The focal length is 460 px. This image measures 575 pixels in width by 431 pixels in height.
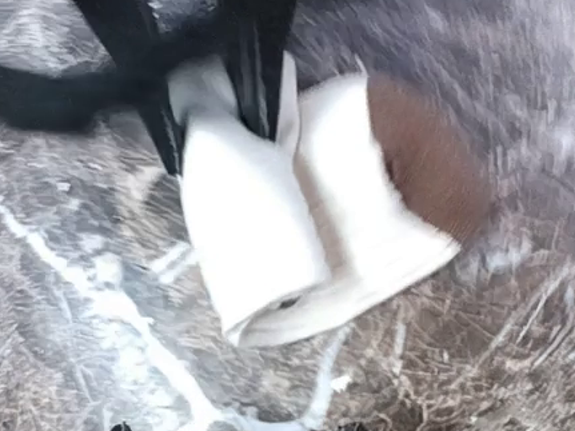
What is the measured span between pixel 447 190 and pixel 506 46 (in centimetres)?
7.1

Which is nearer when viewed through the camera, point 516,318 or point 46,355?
point 516,318

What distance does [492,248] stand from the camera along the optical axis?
12.8 cm

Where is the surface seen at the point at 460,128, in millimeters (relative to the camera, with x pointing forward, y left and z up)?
(146, -59, 29)

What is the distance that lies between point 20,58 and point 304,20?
0.521 feet

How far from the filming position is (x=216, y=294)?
0.11 metres

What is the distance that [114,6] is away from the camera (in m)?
0.09

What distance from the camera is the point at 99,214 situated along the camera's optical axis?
6.24 inches

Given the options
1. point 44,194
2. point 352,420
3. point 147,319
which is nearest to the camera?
point 352,420

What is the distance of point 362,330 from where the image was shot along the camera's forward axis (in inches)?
4.95

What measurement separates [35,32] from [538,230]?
10.41 inches

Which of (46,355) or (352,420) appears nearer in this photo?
(352,420)

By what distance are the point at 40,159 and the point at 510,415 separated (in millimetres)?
198

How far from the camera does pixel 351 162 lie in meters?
0.14

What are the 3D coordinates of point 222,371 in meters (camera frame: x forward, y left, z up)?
(0.127, 0.019, -0.046)

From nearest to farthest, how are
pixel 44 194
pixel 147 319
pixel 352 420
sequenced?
1. pixel 352 420
2. pixel 147 319
3. pixel 44 194

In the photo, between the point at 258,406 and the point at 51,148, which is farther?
the point at 51,148

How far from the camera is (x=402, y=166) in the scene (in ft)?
0.46

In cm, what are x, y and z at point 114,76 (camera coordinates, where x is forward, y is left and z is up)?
(10.8, 4.4, 3.6)

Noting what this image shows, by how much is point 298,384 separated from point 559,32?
6.54 inches

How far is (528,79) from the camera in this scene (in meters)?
0.15

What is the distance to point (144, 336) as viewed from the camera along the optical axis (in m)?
0.14

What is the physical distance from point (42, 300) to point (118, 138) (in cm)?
7.0
